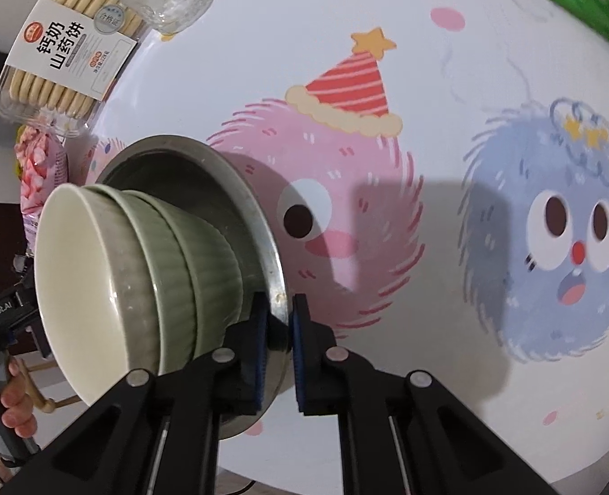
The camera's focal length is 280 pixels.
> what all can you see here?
there are some nested bowls, a metal bowl, a pack of stick-shaped snacks, a pink wrapped item, a cartoon-print table, a hand and black gripper jaws.
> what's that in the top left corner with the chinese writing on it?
it's a clear plastic pack of stick-shaped biscuits with a white label.
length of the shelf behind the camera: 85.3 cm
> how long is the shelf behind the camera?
85.3 cm
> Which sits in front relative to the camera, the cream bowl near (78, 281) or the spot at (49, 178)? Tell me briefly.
The cream bowl near (78, 281), I think.
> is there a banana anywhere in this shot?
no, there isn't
